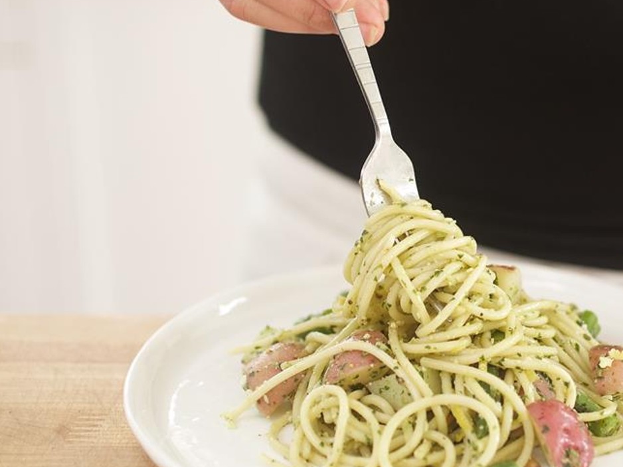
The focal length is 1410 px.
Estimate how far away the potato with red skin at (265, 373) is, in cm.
66.4
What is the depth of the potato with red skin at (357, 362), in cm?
64.9
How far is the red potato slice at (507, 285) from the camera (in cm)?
69.9
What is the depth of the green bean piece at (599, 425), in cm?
63.6
